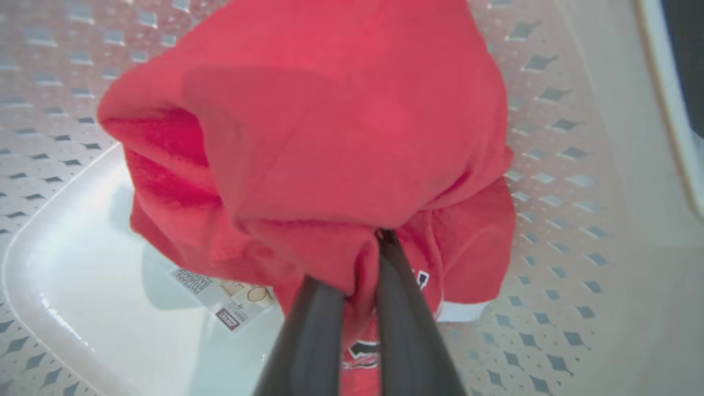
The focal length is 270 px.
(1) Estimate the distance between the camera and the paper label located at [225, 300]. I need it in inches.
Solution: 7.2 inches
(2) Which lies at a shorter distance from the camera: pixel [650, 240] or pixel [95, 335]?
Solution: Pixel [650, 240]
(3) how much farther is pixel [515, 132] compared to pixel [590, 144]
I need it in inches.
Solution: 0.9 inches
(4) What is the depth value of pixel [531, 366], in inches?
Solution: 5.2 inches
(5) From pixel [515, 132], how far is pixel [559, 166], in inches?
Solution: 0.9 inches
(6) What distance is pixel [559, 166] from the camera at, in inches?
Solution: 4.6 inches
